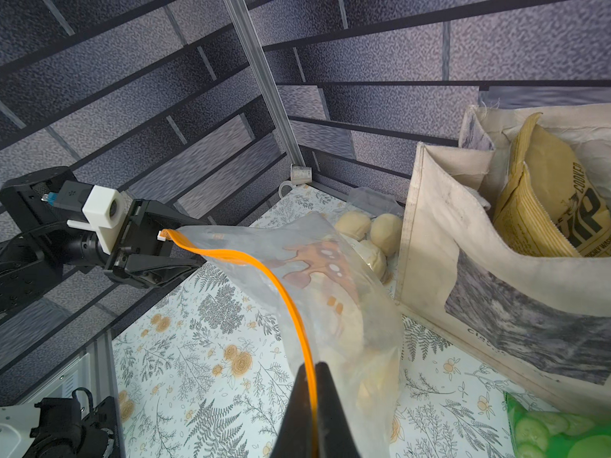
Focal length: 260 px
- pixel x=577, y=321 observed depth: 220 mm
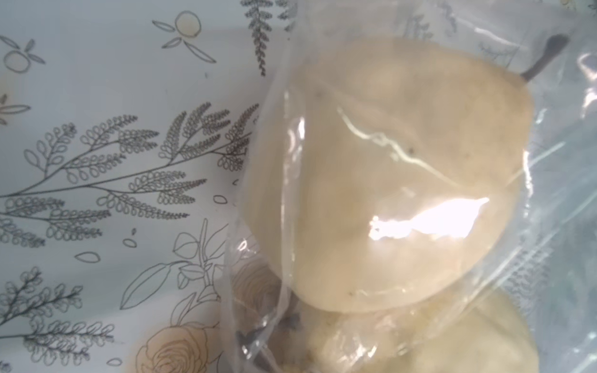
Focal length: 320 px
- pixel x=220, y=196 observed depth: 123 mm
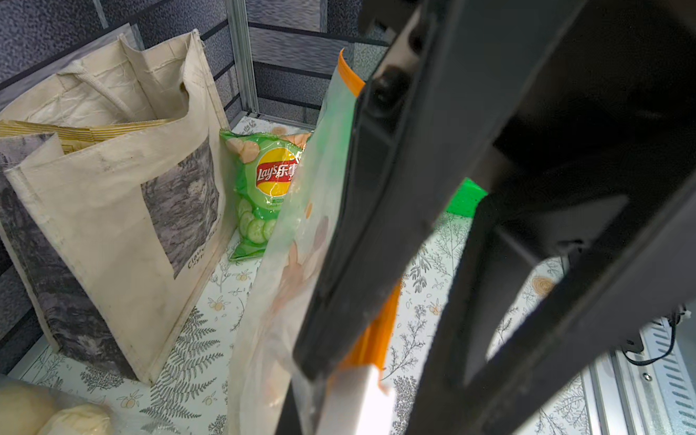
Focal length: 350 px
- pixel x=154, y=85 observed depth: 474 mm
